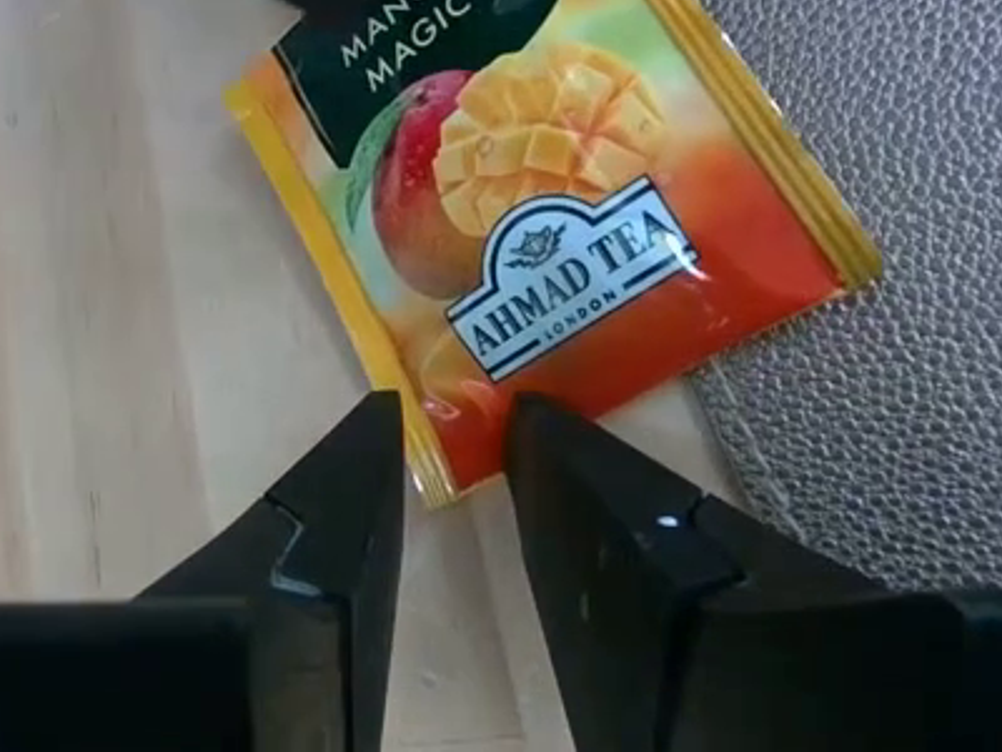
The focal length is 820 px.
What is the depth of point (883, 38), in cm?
9.0
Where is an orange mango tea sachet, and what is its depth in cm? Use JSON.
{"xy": [564, 204], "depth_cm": 9.8}
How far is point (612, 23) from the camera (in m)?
0.097
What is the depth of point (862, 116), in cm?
9.0
